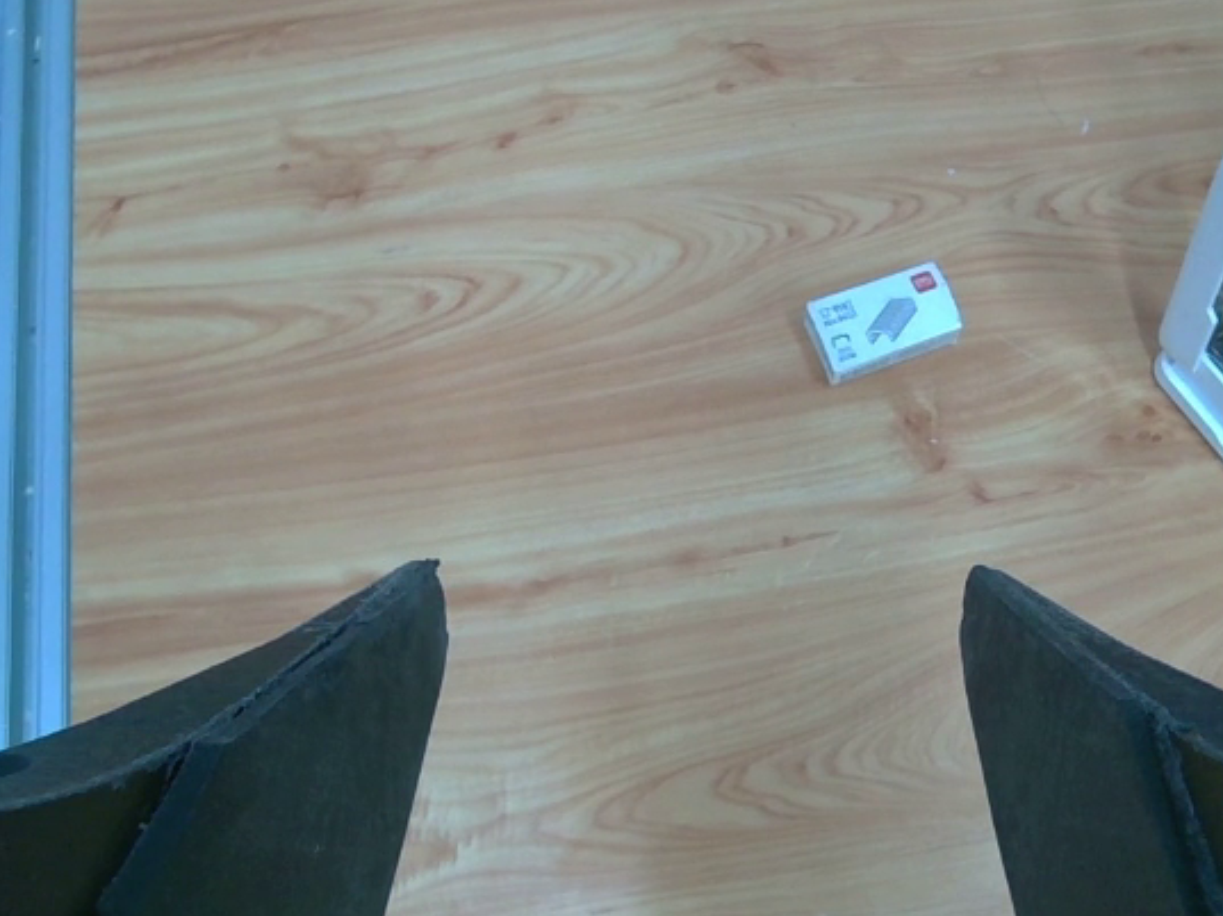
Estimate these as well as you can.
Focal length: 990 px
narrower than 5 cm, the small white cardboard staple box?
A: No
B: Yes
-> B
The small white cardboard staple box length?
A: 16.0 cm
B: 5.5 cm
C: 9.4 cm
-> B
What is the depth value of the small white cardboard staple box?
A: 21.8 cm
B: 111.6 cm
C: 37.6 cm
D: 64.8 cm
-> C
